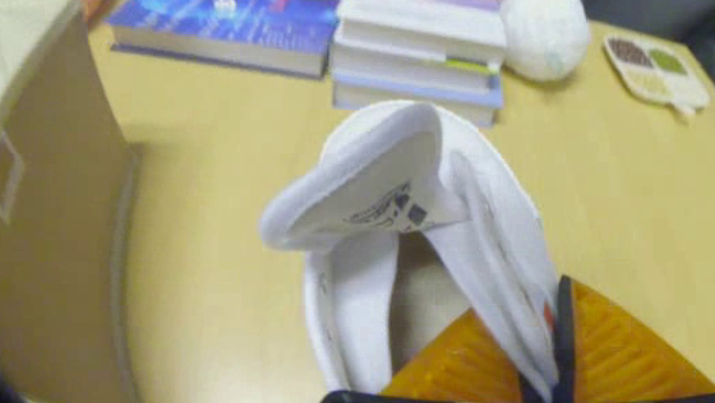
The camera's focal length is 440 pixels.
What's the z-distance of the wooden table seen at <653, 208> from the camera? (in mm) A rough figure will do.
375 millimetres
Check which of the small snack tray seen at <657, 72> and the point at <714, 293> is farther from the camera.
the small snack tray seen at <657, 72>
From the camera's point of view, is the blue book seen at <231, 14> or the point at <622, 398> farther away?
the blue book seen at <231, 14>
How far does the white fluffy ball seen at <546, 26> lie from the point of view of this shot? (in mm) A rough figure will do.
405 millimetres
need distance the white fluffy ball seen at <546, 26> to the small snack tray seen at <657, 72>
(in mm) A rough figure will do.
247 millimetres
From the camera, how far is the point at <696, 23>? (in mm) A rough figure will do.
597 millimetres
